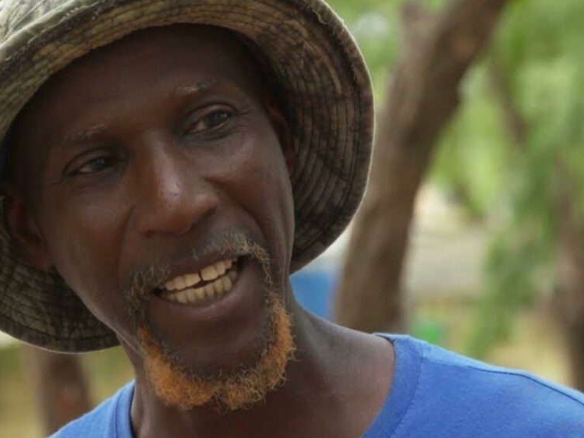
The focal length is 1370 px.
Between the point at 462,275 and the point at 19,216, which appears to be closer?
the point at 19,216

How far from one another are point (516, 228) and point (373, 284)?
384 cm

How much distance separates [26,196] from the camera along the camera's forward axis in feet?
8.73

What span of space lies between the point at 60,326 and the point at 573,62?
6211mm

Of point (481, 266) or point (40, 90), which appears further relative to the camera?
point (481, 266)

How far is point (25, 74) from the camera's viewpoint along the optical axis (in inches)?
95.0

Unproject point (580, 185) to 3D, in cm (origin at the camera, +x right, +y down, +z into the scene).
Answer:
(193, -22, 913)

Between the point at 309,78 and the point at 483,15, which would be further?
the point at 483,15

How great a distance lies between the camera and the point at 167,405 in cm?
259

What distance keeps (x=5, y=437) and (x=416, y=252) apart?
5.35 meters

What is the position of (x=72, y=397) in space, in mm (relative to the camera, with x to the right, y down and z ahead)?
(-855, 696, 5373)

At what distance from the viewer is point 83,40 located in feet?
7.81

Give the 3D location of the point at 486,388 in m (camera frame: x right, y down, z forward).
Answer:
(0.35, 0.30, 2.44)

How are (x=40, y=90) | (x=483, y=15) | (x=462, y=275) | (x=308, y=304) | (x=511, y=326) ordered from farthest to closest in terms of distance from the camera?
(x=462, y=275) → (x=308, y=304) → (x=511, y=326) → (x=483, y=15) → (x=40, y=90)

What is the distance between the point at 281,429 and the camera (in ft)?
8.12

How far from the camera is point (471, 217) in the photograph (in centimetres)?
1630

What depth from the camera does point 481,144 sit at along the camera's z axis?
10611mm

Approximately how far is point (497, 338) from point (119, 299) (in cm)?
629

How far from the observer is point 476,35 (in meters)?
5.25

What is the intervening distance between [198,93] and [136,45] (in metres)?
0.14

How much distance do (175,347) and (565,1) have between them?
6.92 meters

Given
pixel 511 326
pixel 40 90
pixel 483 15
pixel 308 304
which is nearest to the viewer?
pixel 40 90

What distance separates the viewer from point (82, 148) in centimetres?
246
